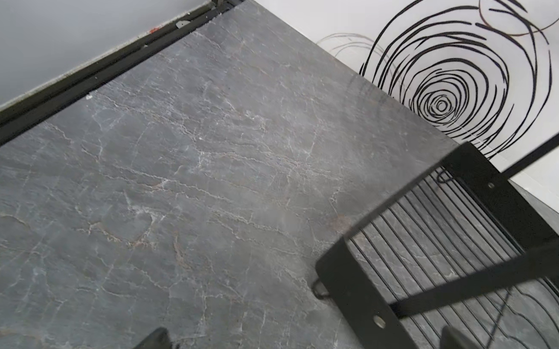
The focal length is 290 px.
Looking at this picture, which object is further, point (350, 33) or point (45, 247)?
point (350, 33)

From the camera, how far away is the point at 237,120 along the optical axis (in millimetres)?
325

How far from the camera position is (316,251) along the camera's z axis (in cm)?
26.8

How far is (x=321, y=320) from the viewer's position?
0.769ft

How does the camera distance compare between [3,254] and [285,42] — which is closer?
[3,254]

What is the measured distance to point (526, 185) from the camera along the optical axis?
0.53 meters

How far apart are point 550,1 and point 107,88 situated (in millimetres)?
572

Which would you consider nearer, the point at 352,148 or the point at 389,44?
the point at 352,148

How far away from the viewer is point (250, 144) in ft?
1.03

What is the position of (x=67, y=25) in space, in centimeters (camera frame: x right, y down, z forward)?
(-20.8, -13.9, 30.9)

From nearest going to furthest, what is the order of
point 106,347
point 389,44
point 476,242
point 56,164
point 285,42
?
point 106,347 → point 56,164 → point 476,242 → point 285,42 → point 389,44

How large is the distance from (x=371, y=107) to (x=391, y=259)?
24.1 centimetres

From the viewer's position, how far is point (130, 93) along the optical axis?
0.29 m

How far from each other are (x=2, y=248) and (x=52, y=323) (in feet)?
0.18

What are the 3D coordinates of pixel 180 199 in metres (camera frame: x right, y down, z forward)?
(-0.082, 0.020, 0.252)

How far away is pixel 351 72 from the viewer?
483 mm

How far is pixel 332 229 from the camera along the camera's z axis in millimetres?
287

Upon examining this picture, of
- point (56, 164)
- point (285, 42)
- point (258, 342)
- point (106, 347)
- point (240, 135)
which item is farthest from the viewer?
point (285, 42)

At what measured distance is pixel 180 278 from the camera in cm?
21.8

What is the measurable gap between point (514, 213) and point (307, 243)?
26.8cm

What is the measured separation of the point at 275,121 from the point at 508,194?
0.30 metres

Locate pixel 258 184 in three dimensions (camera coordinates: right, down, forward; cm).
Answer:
(-1.9, 0.9, 28.7)

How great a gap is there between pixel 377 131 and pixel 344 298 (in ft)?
0.85
